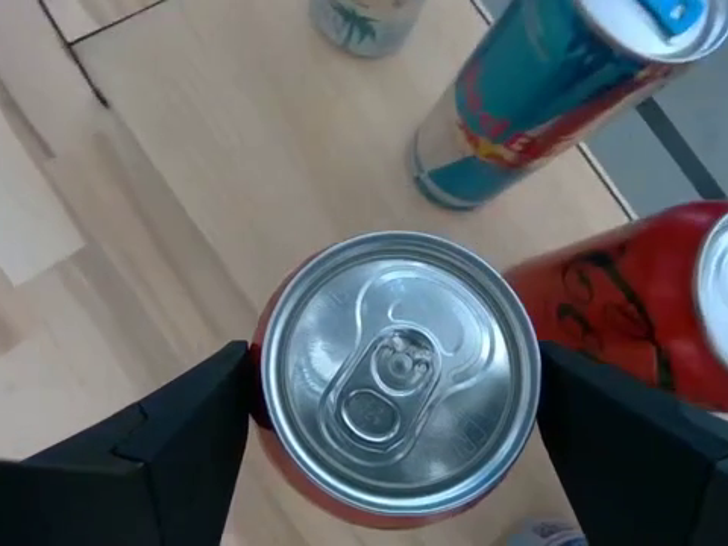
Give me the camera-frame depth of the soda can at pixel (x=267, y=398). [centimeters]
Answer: 9.1 centimeters or so.
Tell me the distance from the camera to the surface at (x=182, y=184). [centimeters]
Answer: Looks like 23.0 centimeters.
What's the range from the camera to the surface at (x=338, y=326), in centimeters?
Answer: I'd say 9.9 centimeters.
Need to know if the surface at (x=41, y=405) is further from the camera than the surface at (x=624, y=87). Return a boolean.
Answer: True
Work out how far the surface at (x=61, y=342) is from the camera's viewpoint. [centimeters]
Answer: The camera is 24.7 centimeters from the surface at (x=61, y=342).
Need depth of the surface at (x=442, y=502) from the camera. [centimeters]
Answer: 9.0 centimeters, roughly.
